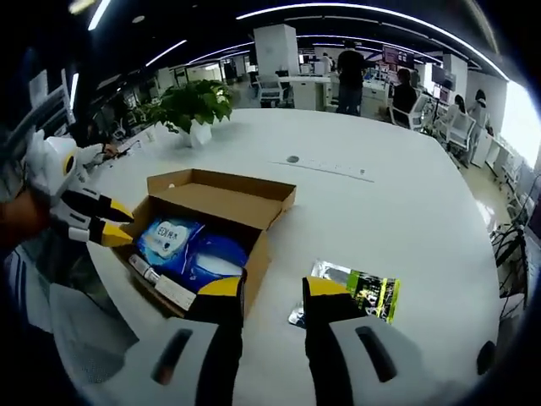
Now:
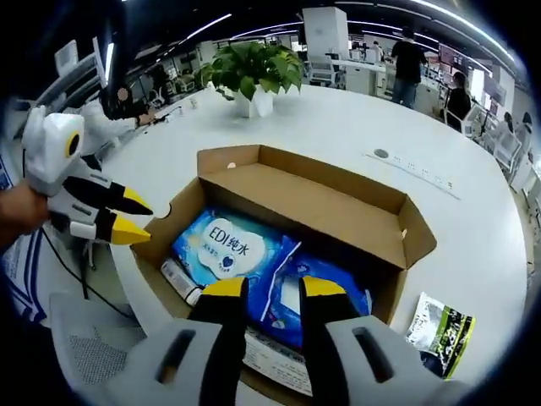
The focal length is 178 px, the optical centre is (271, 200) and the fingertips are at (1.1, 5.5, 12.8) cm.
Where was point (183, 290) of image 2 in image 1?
[142, 270]
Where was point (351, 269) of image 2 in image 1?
[236, 238]
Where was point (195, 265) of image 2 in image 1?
[150, 253]
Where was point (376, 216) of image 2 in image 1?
[267, 204]
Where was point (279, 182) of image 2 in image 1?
[204, 193]
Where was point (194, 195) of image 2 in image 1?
[147, 208]
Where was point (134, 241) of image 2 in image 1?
[120, 243]
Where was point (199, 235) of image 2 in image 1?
[152, 234]
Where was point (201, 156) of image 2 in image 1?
[150, 181]
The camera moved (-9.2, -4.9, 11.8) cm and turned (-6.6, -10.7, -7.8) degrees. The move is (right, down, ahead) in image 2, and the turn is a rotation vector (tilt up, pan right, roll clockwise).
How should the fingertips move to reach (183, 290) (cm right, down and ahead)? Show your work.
In image 1: (142, 270)
Lens distortion: noticeable, but triangulation still works here
Without the rotation = (142, 270) rotated by (6.6, 10.7, 7.8) degrees = (184, 228)
Disparity in y = 228 − 290 = -62 px
Pixels from centre = 228 − 200 = 28 px
Depth = (focal length × move down − pixels from centre × move ahead) / disparity = (178 × (-4.9) − 28 × 11.8) / (-62) = (-872.2 − 330.4) / (-62) = -1202.6 / (-62) = 19.4 cm
Right of the camera ≈ -11.7 cm
Down from the camera ≈ 12.1 cm
Offset = (right, down, depth) − fingertips = (-11.7, 12.1, 19.4) − (1.1, 5.5, 12.8) = (-12.8, 6.6, 6.6) cm
Between the fingers? no
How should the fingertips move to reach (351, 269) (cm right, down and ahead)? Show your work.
In image 1: (236, 238)
Lens distortion: too large to triangulate
Depth by eye ≈ 16.7 cm
Right of the camera ≈ 8.6 cm
Down from the camera ≈ 7.4 cm
Offset = (right, down, depth) − fingertips = (8.6, 7.4, 16.7) − (1.1, 5.5, 12.8) = (7.5, 1.9, 3.9) cm
Between the fingers? no
